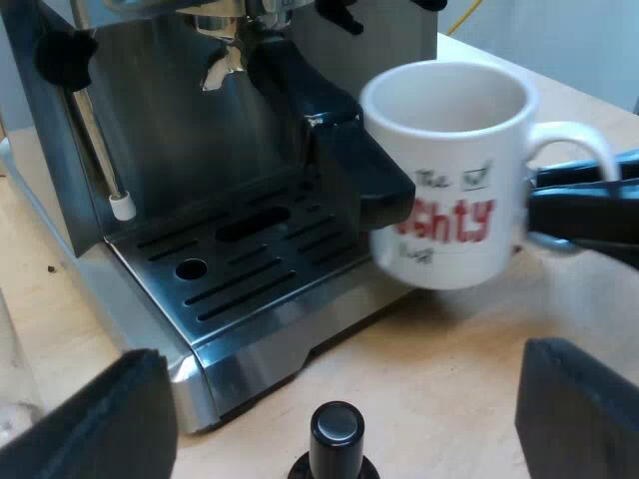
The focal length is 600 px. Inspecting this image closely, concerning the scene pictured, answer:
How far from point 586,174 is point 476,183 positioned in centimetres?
6.8

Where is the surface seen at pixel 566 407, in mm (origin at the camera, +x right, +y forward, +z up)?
(38, 98, -25)

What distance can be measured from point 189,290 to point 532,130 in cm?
20.2

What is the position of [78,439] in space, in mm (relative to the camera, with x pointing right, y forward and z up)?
(-34, 84, -25)

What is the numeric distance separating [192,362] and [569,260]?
30.2 cm

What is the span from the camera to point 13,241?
0.465m

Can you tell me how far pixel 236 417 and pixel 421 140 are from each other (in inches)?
7.56

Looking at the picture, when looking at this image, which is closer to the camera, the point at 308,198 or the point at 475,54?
the point at 308,198

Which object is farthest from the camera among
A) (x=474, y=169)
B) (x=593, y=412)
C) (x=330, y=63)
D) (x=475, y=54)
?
(x=475, y=54)

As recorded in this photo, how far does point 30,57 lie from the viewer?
0.309 meters

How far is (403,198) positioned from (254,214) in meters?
0.227

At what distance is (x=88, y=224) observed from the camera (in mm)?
373

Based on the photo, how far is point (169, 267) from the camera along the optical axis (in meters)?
0.363

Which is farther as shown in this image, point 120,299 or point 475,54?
point 475,54

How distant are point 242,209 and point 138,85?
10.6 centimetres

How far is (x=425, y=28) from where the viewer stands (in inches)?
18.61

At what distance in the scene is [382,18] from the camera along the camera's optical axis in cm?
43.8

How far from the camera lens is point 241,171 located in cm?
42.5

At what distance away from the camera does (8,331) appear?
0.953 ft

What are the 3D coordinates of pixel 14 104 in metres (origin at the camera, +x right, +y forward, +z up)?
(-0.182, 0.354, 0.087)

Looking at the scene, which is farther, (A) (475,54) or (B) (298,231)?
(A) (475,54)

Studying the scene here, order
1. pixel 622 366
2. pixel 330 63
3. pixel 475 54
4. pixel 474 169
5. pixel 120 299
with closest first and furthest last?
pixel 474 169 → pixel 120 299 → pixel 622 366 → pixel 330 63 → pixel 475 54

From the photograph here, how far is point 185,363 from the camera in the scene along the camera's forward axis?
1.021ft
